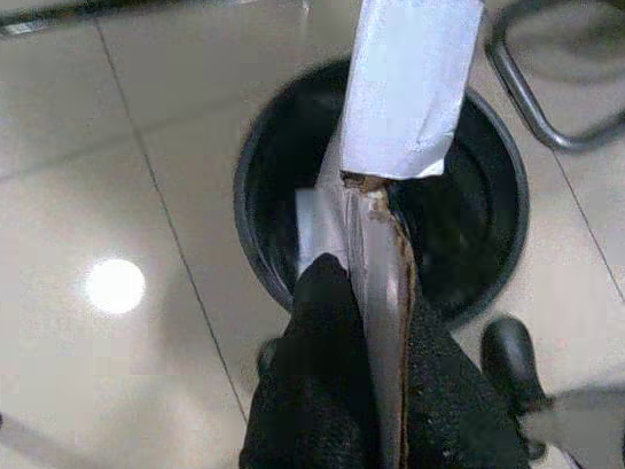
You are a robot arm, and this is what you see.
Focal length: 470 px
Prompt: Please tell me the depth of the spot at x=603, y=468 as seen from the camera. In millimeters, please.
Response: About 401mm

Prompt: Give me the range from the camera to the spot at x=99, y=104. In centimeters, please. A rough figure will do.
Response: About 64cm

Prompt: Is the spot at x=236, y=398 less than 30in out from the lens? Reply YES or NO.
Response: YES

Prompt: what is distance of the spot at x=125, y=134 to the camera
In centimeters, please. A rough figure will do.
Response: About 64cm

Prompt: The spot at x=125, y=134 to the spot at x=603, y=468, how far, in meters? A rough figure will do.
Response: About 0.66m

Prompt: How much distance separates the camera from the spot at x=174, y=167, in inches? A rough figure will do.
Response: About 25in

